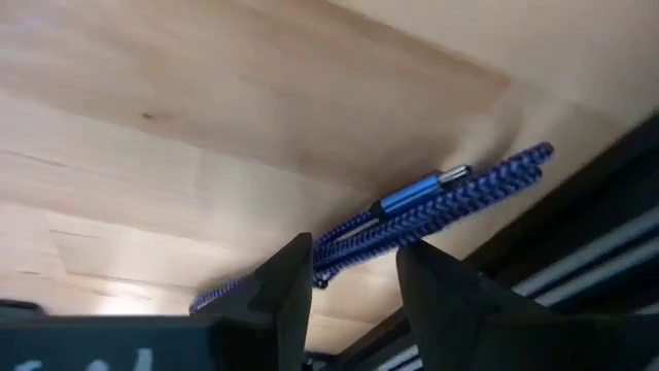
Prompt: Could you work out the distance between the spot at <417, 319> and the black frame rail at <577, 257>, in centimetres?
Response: 4.9 cm.

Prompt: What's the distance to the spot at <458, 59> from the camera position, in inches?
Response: 2.6 in.

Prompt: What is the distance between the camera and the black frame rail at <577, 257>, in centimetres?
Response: 9.3 cm.

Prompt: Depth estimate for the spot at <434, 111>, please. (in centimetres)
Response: 7.5 cm.

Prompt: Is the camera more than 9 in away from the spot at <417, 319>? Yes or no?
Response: No.

